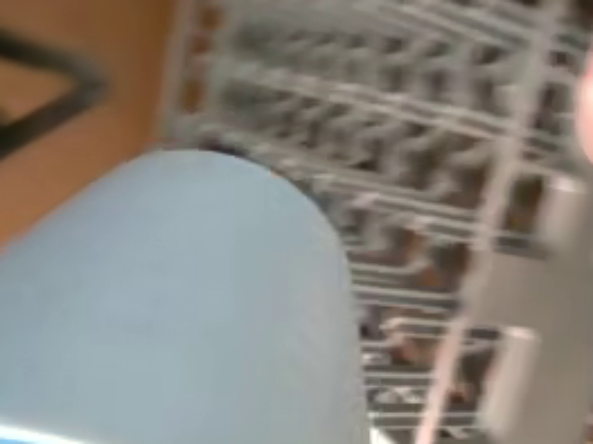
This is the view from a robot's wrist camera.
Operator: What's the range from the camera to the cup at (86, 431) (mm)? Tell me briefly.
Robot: In camera coordinates, the cup at (86, 431) has a depth of 68 mm.
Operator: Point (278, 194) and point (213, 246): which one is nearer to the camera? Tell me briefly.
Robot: Depth-wise, of point (278, 194) and point (213, 246), the nearer is point (213, 246).
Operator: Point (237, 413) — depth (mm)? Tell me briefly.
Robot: From where the picture was taken, point (237, 413) is about 77 mm away.
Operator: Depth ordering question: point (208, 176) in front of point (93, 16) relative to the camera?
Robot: Yes.
